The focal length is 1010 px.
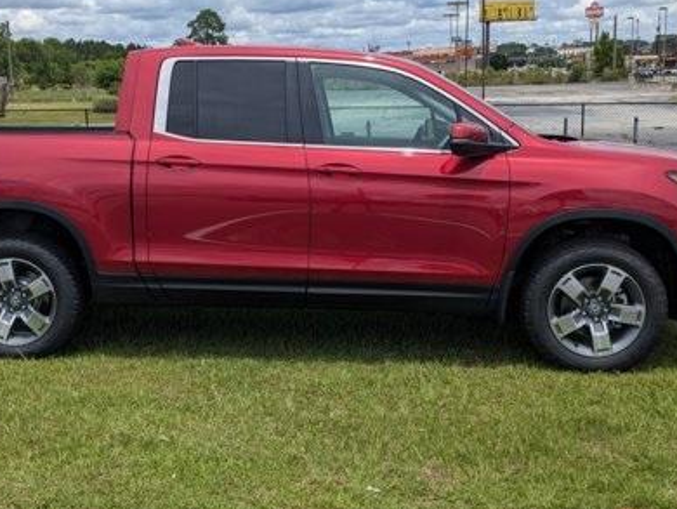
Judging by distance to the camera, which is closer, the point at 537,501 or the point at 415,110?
the point at 537,501

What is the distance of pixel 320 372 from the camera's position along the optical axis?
541 cm

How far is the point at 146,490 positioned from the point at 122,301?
1.94 metres

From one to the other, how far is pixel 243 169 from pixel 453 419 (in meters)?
1.74

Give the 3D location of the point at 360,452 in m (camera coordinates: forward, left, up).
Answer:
(4.32, -0.09, -0.84)

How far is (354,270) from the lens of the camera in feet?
18.0

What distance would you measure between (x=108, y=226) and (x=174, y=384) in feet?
3.17

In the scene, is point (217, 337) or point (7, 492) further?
point (217, 337)

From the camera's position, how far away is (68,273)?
5.57 meters

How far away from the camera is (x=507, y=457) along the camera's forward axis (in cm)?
431

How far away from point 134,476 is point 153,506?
0.95 ft

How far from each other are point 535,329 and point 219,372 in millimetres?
1724

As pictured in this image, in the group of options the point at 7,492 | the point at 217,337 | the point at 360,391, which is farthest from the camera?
the point at 217,337

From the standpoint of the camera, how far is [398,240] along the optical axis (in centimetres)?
546

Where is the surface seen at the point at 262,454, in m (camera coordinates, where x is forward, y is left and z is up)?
(4.26, 0.32, -0.84)

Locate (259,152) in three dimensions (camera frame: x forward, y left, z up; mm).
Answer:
(5437, 428, 555)

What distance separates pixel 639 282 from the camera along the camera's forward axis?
217 inches

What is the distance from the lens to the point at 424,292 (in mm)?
5536

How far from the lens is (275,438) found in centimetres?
444

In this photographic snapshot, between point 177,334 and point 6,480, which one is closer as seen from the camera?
point 6,480

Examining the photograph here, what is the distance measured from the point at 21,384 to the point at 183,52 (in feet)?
6.69

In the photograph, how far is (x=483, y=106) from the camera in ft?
18.3

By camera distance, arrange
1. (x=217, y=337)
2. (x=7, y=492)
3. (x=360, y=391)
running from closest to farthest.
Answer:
1. (x=7, y=492)
2. (x=360, y=391)
3. (x=217, y=337)
